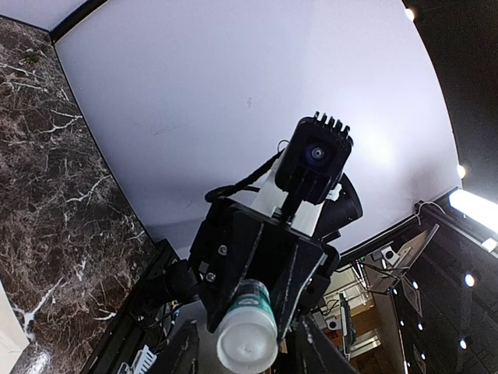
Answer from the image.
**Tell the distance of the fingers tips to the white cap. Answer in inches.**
0.6 in.

